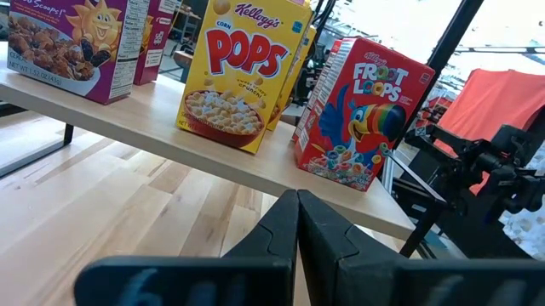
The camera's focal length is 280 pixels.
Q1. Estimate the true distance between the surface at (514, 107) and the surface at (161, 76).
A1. ~331 centimeters

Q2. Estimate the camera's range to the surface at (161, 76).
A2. ~37 centimeters

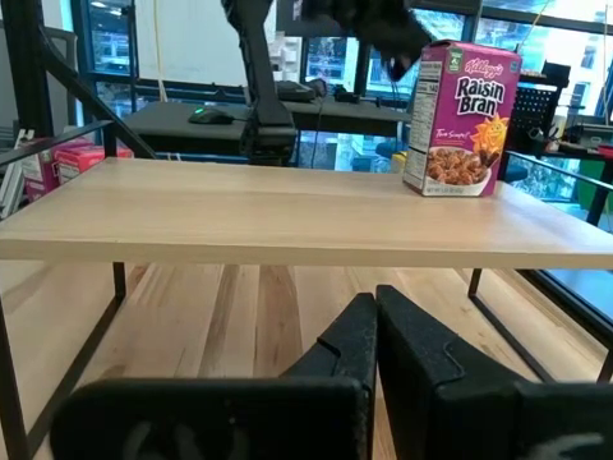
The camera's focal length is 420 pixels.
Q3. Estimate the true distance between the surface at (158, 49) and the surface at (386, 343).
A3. ~330 centimeters

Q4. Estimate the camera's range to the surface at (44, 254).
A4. ~22 centimeters

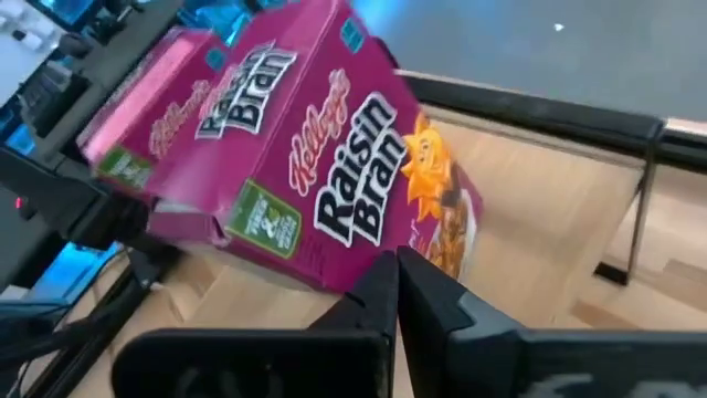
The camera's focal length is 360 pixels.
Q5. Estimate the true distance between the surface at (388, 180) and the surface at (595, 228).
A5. ~10 centimeters

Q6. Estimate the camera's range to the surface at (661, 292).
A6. ~25 centimeters

